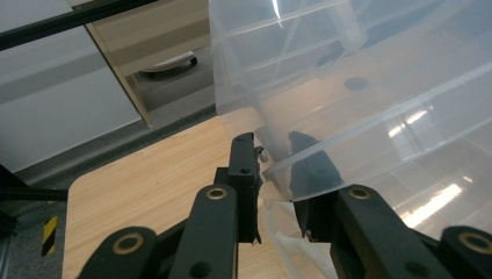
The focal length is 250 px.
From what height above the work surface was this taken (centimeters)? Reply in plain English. The camera is at 30.0 centimetres.
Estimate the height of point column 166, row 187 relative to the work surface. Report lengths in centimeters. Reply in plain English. Its height is 0.0 centimetres.
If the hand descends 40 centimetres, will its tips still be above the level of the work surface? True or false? False.
